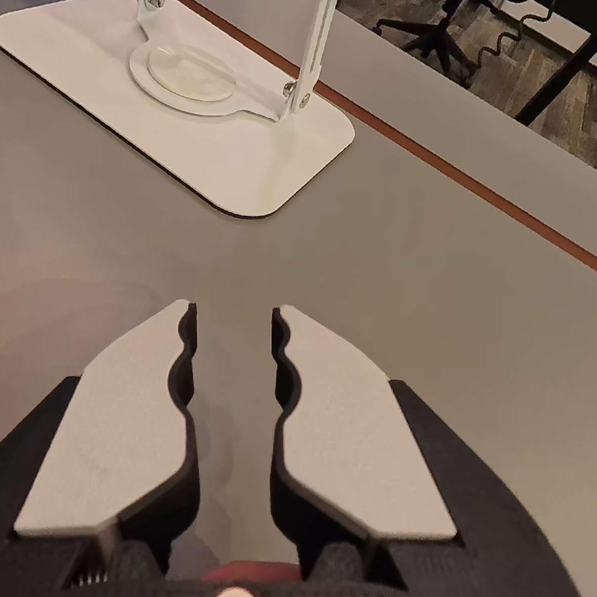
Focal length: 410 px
the point at (47, 20) vs the point at (179, 488), which is further away -> The point at (47, 20)
From the camera's viewpoint, is the point at (122, 492) closer in than the point at (215, 43)? Return a boolean. -> True
Could you figure out which of the point at (236, 170) and the point at (322, 140) is farther away? -> The point at (322, 140)
What is the depth value of the point at (2, 187) in centimetres? -> Roughly 18.9 cm
